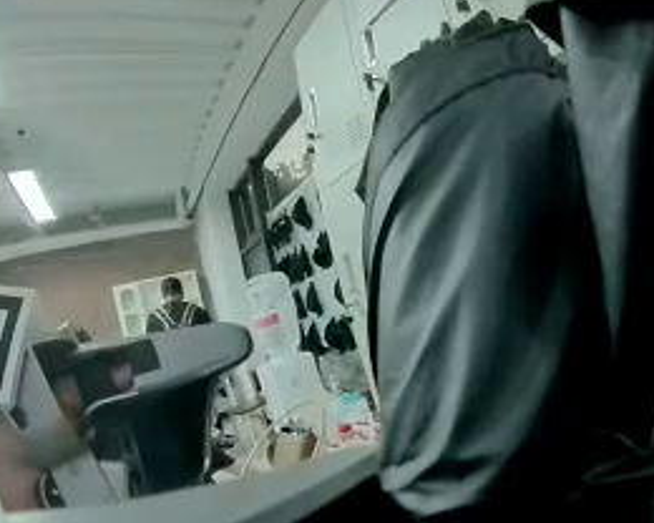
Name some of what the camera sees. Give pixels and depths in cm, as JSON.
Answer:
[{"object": "black folded umbrella", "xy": [630, 202], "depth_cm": 5.1}]

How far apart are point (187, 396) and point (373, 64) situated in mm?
740

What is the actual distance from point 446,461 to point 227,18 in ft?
9.211

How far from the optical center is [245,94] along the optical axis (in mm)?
2891

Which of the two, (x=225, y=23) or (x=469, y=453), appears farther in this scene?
(x=225, y=23)

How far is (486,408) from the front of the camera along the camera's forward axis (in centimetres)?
7.0

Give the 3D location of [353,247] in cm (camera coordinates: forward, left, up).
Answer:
(95.0, -6.2, 3.4)

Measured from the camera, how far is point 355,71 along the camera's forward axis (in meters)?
0.835

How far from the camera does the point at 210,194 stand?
4.574 meters

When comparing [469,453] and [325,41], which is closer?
[469,453]

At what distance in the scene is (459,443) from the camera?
7.2 centimetres

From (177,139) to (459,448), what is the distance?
4178 millimetres

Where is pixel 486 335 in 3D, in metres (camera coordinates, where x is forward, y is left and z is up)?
(0.071, -0.031, -0.015)

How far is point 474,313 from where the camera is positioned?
2.88 inches

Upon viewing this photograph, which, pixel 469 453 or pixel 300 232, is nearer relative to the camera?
pixel 469 453

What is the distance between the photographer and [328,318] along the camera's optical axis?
2983 millimetres

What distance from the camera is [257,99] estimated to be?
292.6 centimetres

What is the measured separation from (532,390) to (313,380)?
2353 mm
